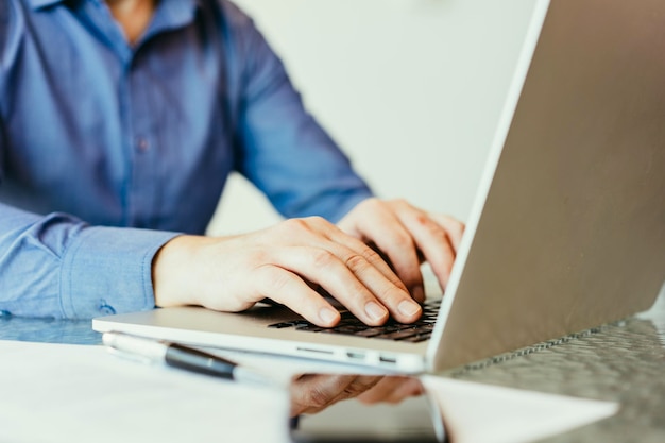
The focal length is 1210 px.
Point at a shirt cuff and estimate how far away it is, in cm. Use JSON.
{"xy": [109, 271], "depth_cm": 95.5}
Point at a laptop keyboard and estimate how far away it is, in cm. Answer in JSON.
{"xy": [376, 331], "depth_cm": 78.5}
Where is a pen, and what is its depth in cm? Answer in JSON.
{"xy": [181, 356], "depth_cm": 74.4}
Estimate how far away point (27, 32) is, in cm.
127.1
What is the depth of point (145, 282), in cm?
94.8
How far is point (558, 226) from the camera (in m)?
0.757
